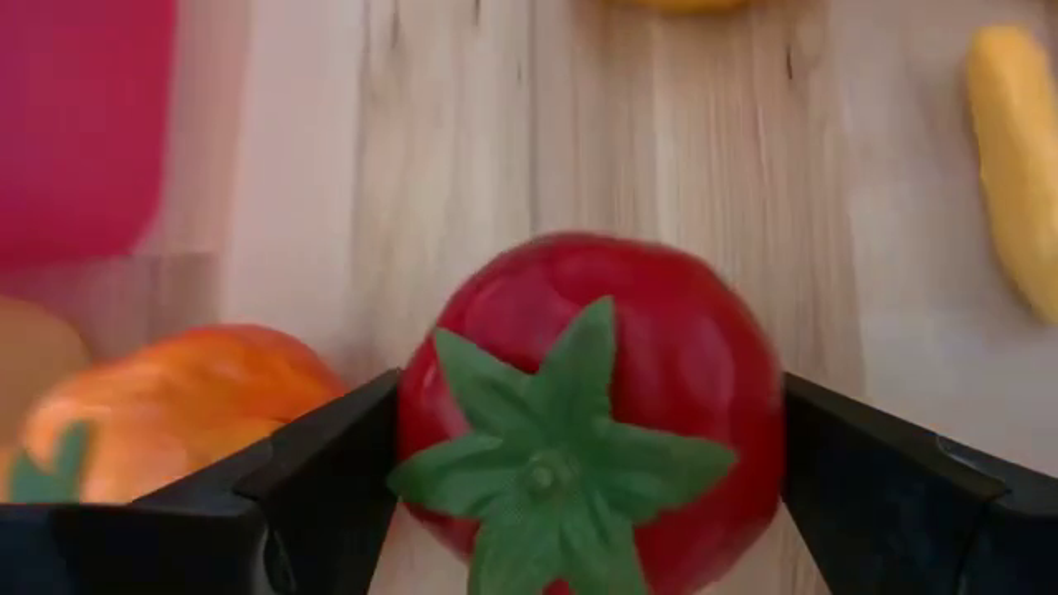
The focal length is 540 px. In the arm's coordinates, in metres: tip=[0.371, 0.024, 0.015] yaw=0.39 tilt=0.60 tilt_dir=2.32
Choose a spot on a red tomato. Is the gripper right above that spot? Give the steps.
Red tomato: at (629, 349)
Spot straight below the gripper: (583, 396)
Offset right in the picture ≈ 0.012 m
Offset up in the picture ≈ 0.005 m
Picture right, in the arm's axes = (cos(yaw), sin(yaw)) = (cos(0.39), sin(0.39)) = (0.925, 0.380)
Picture up, in the arm's axes = (-sin(yaw), cos(yaw)) = (-0.380, 0.925)
Move = offset right × picture right + offset up × picture up = 0.012 × (0.925, 0.380) + 0.005 × (-0.380, 0.925) = (0.009, 0.009) m
Target = tip + move = (0.371, 0.024) + (0.009, 0.009) = (0.380, 0.033) m
Distance to move = √(0.009² + 0.009²) = 0.013 m
Lined up (within 0.02 m)? 0.013 < 0.02, so yes
